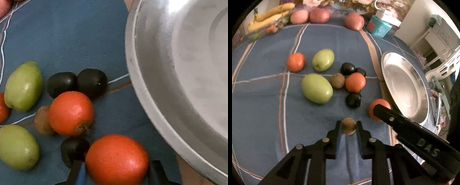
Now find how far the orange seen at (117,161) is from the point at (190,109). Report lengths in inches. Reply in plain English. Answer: Close to 2.5 inches.
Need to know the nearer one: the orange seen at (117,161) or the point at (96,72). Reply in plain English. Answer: The orange seen at (117,161), I think.
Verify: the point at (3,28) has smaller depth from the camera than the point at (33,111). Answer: no
